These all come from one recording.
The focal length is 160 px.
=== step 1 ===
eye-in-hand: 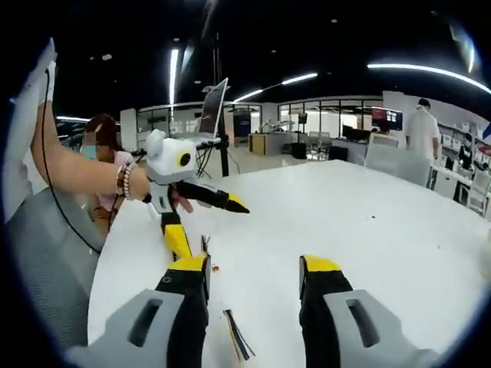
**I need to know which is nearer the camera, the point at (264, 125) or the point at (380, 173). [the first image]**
the point at (380, 173)

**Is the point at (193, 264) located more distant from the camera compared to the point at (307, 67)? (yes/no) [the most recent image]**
no

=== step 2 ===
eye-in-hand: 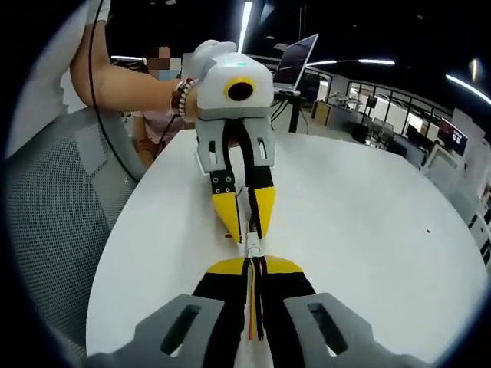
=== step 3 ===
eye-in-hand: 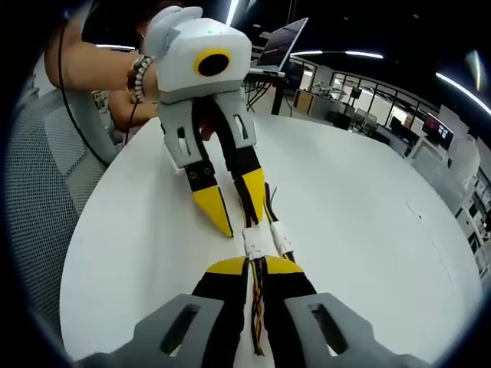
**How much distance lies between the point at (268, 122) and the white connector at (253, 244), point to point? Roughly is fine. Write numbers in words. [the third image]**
thirty-nine centimetres

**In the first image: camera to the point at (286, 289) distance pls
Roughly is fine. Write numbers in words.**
eighteen centimetres

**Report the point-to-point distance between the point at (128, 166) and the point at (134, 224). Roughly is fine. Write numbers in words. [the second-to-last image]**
fourteen centimetres

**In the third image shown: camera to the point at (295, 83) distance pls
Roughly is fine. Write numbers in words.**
four hundred seventy-nine centimetres

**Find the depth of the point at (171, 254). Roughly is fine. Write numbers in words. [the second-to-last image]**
fifteen centimetres

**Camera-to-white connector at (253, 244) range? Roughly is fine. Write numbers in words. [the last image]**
fourteen centimetres

